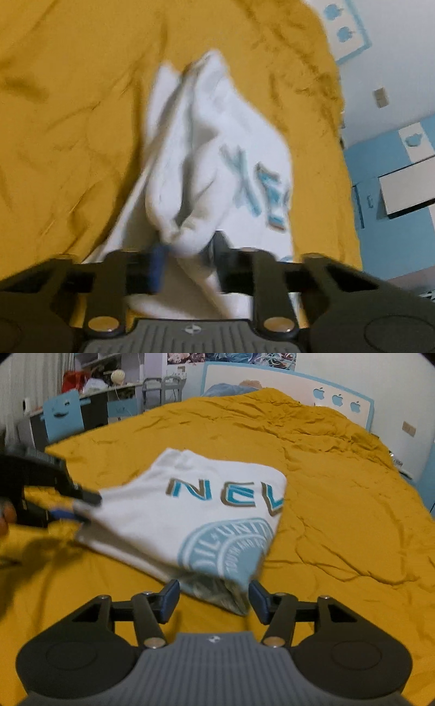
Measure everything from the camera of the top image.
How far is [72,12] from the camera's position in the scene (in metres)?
0.204

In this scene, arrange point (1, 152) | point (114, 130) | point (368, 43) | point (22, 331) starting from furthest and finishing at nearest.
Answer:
point (368, 43) > point (114, 130) > point (1, 152) > point (22, 331)

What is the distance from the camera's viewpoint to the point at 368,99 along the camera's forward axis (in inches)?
79.63

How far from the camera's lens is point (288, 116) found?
0.651m

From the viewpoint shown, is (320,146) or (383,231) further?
(383,231)

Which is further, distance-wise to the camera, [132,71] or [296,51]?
[296,51]

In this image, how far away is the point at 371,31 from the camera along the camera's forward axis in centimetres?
164.1

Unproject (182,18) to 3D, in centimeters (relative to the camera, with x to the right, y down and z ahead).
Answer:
(-4.7, -22.4, 38.0)

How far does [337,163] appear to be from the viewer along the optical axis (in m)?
1.022

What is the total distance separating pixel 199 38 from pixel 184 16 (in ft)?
0.136

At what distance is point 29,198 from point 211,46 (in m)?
0.377

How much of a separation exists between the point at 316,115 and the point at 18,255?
102.3cm

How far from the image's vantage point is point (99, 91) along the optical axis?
0.213 m

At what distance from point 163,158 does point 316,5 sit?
5.973ft

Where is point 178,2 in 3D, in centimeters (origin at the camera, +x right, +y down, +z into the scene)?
(-5.4, -26.4, 39.7)

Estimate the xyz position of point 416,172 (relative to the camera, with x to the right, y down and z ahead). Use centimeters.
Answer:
(143.6, -1.2, 180.5)

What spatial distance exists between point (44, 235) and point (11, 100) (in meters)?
0.083

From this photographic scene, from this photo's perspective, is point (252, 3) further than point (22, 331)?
Yes

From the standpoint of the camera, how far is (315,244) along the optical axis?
0.506 m

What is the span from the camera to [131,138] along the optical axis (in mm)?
229

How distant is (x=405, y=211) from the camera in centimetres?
170.7

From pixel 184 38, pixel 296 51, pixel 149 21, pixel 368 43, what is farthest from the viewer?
pixel 368 43

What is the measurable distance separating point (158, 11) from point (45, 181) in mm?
280
